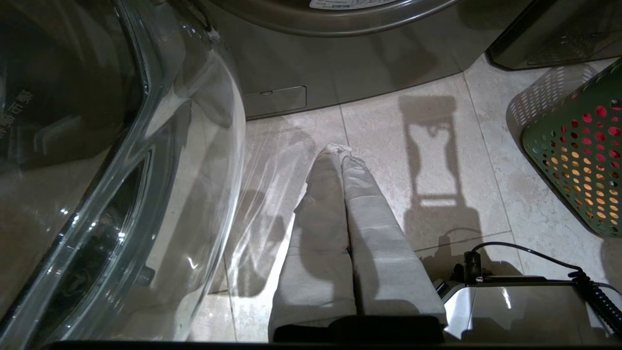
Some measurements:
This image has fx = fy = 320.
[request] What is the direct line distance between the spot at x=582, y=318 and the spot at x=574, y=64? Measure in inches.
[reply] 26.1 in
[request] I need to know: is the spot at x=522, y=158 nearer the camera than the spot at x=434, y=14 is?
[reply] no
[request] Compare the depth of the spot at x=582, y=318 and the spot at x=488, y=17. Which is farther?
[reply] the spot at x=488, y=17
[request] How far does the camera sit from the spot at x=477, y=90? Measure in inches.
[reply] 31.8 in
